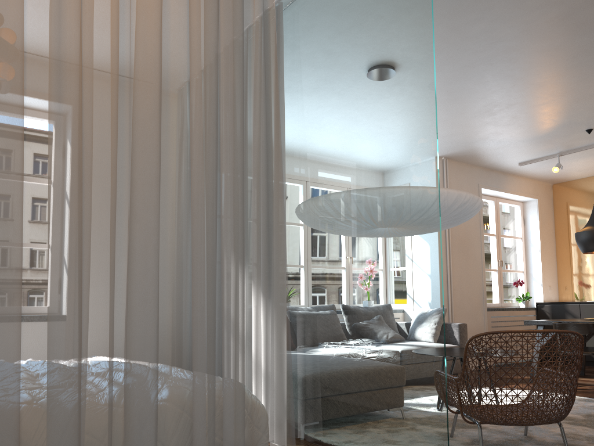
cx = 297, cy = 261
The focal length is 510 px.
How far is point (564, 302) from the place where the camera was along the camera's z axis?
24.2ft

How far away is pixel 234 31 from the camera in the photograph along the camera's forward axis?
1.68m

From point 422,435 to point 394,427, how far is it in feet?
0.55

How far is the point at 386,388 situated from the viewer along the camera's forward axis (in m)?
2.45

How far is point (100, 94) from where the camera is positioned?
1.42 m

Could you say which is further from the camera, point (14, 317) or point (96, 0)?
point (96, 0)

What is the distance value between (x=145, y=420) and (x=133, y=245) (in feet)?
1.58

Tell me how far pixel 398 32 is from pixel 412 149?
599mm

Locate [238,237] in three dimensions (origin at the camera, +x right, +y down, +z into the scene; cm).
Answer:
(-18, -8, 162)

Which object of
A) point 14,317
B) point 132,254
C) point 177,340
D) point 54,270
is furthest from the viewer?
point 177,340

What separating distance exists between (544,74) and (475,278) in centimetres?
321

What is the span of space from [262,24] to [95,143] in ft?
2.46

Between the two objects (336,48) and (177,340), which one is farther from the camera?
(336,48)

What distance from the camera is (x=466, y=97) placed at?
4794 millimetres

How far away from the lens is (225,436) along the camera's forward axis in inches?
61.0

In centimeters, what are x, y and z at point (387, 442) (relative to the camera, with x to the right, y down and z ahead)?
(43, 85, 243)

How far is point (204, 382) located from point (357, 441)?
1.36m

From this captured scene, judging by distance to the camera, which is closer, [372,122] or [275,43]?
[275,43]

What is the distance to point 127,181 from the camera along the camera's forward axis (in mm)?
1504

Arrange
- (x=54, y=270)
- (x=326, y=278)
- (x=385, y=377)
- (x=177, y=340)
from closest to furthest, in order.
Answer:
1. (x=54, y=270)
2. (x=177, y=340)
3. (x=385, y=377)
4. (x=326, y=278)

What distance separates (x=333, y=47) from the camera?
2.90m

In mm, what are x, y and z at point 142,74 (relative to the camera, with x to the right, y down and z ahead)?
(-444, -539, 1480)

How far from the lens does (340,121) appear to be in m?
2.82
